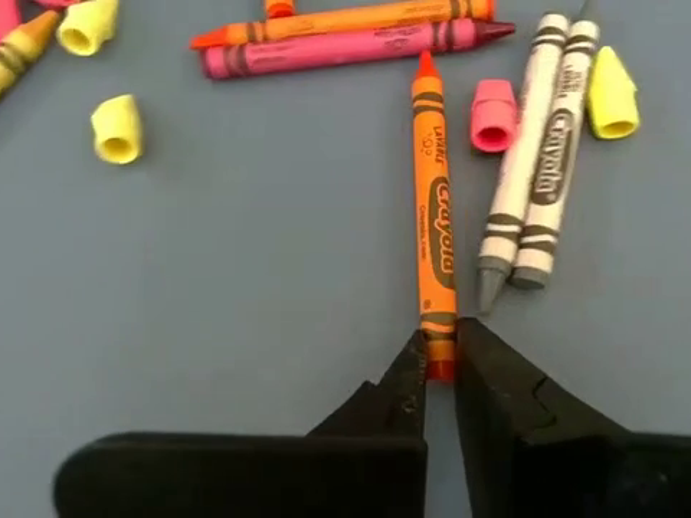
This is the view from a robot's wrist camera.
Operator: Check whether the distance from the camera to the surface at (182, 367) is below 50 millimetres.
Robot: No.
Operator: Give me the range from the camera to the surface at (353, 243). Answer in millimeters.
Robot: 118 millimetres.
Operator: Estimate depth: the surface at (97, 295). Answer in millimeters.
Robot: 123 millimetres.
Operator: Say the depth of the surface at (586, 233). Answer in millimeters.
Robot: 111 millimetres.
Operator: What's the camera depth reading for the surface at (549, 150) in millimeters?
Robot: 112 millimetres.
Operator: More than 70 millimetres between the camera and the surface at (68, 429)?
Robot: Yes.
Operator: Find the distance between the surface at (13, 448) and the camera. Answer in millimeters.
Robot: 113 millimetres.
